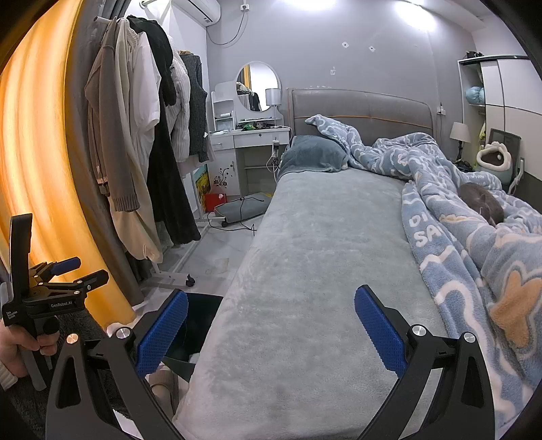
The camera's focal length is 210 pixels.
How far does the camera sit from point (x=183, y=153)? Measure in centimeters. approximately 110.3 centimetres
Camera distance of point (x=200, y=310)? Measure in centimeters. approximately 56.8 centimetres
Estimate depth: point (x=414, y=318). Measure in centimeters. approximately 23.6 centimetres
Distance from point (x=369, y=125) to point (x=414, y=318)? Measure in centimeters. approximately 180.9 centimetres
